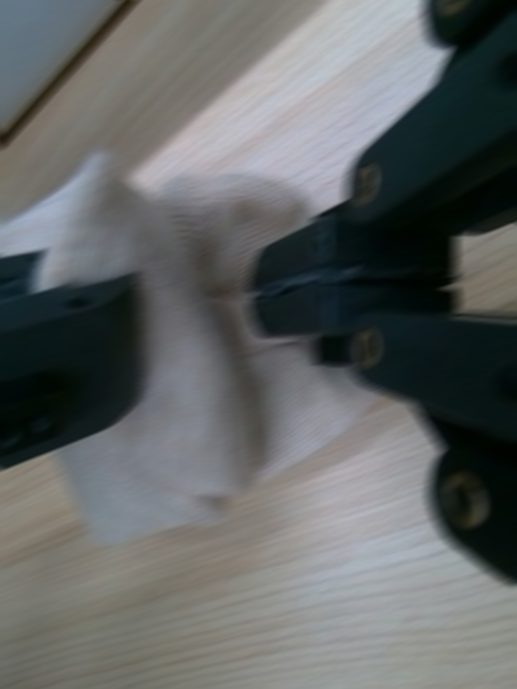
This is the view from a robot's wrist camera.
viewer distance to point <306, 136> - 12 cm
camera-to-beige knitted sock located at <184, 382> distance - 9 cm
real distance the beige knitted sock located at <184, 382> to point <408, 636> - 8 cm
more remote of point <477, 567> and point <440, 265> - Point <477, 567>
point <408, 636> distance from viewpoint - 11 cm
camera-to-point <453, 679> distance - 10 cm
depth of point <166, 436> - 9 cm
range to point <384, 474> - 11 cm
